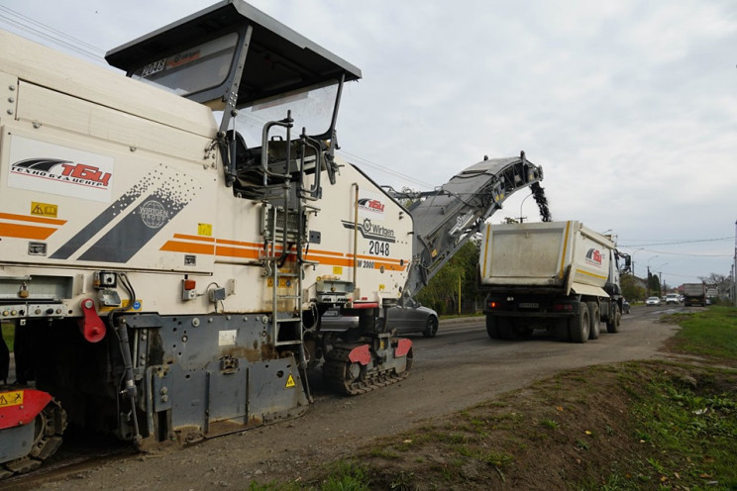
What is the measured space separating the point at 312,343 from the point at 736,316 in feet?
106

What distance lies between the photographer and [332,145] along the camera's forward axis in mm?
6746

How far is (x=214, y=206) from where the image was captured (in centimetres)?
539

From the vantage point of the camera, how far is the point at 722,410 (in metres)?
7.38

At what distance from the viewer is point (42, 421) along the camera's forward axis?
429 cm

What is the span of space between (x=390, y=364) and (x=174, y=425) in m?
4.05

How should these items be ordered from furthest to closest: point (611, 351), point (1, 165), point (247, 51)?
point (611, 351) → point (247, 51) → point (1, 165)

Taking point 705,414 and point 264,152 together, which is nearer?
point 264,152

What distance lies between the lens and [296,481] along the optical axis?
3932mm

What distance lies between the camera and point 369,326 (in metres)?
8.02

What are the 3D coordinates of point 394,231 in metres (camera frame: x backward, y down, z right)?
(-8.36, -0.22, 0.40)

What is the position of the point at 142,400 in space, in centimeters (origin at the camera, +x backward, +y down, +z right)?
(-477, 136, -198)

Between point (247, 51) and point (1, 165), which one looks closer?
point (1, 165)

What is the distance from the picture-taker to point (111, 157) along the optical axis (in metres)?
4.52

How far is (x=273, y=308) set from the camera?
6.06 metres

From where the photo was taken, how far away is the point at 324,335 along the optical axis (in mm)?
7680

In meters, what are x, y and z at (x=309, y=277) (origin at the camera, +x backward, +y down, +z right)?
(-6.66, 0.39, -0.72)

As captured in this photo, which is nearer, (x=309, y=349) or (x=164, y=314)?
(x=164, y=314)

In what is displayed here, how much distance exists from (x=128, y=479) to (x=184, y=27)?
4.40 metres

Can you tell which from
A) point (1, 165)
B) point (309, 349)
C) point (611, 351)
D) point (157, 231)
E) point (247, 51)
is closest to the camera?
point (1, 165)

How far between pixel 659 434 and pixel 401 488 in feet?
13.5

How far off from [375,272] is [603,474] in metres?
3.98

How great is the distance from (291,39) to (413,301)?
4980mm
